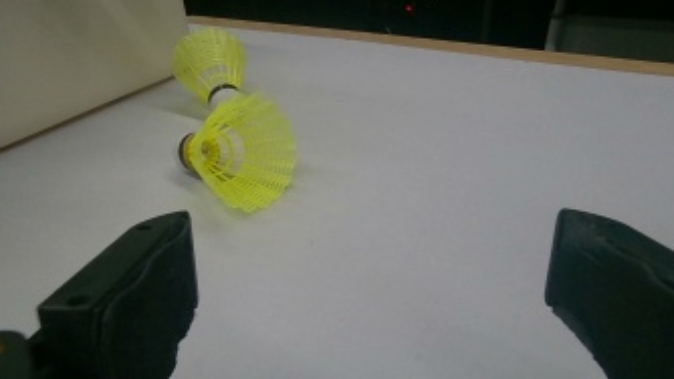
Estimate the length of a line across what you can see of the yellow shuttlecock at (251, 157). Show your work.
Real size ≈ 6.0 cm
Edges: (211, 115), (283, 191)
Size in the image = √((283 - 211)² + (191 - 115)²) = 105 px
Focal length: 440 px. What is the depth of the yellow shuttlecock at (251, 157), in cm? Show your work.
Distance from the camera = focal length × real size / size in the image = 440 × 6.0 / 105 = 25.1 cm
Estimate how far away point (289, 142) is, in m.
0.26
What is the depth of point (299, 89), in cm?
40.0
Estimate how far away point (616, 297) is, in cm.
7.9
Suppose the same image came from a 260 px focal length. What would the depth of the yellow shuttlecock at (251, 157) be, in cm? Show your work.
Distance from the camera = focal length × real size / size in the image = 260 × 6.0 / 105 = 14.9 cm
